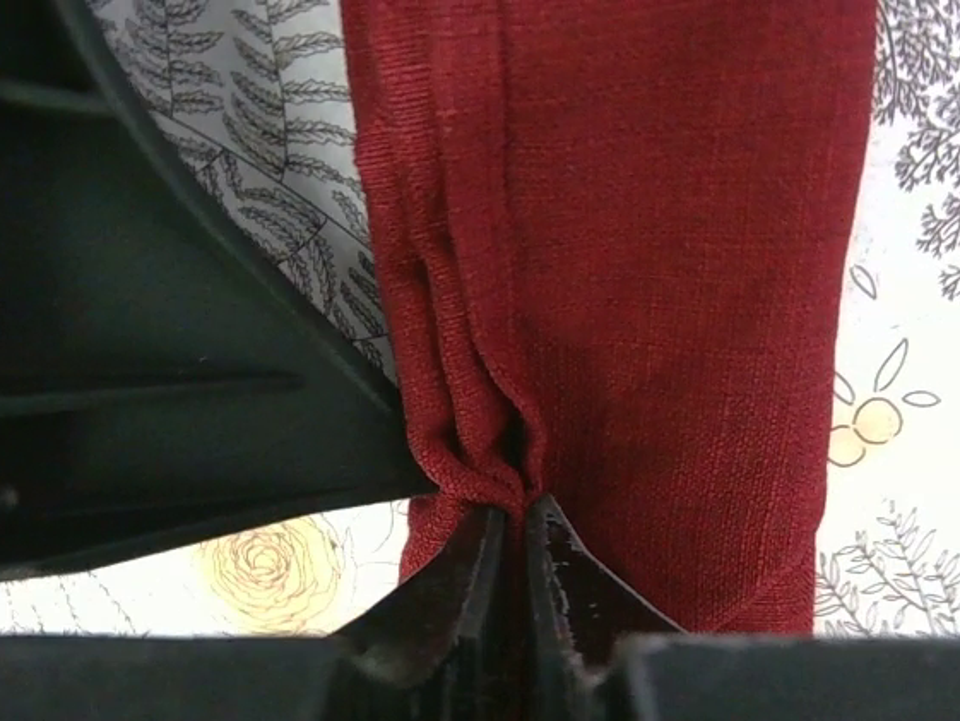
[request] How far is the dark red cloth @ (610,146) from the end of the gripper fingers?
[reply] about 2.8 in
